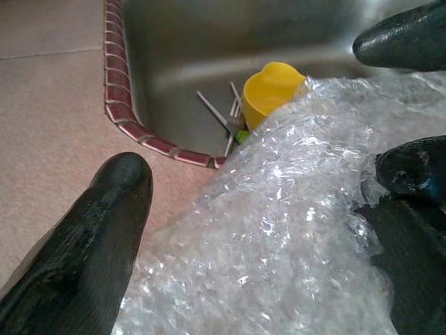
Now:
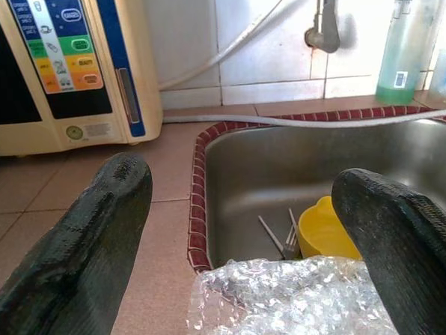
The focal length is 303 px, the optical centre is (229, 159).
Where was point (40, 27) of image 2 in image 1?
out of view
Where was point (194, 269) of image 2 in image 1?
[116, 124]
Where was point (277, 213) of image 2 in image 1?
[218, 89]
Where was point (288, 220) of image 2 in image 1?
[230, 95]
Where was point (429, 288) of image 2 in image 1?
on the gripper
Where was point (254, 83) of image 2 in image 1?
out of view
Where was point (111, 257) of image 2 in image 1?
on the gripper
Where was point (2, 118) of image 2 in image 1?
out of view
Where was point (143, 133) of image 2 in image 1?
out of view
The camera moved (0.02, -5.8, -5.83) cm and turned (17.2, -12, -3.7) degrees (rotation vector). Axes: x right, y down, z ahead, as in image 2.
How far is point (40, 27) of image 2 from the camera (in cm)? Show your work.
Same point in image 1: out of view, so can't triangulate
Depth by eye ≈ 31.5 cm
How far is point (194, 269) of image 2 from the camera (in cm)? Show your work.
Same point in image 1: (116, 124)
Lens distortion: small
Without the rotation = (116, 124) rotated by (-17.2, 12, 3.7) degrees = (183, 211)
Parallax in y = 211 - 269 = -58 px
Pixels from centre = 211 - 159 = 52 px
Depth = (focal length · move down - pixels from centre · move ahead) / parallax = (303 · (-5.8) - 52 · (-5.83)) / (-58) = (-1757.4 - (-303.16)) / (-58) = -1454.24 / (-58) = 25.1 cm
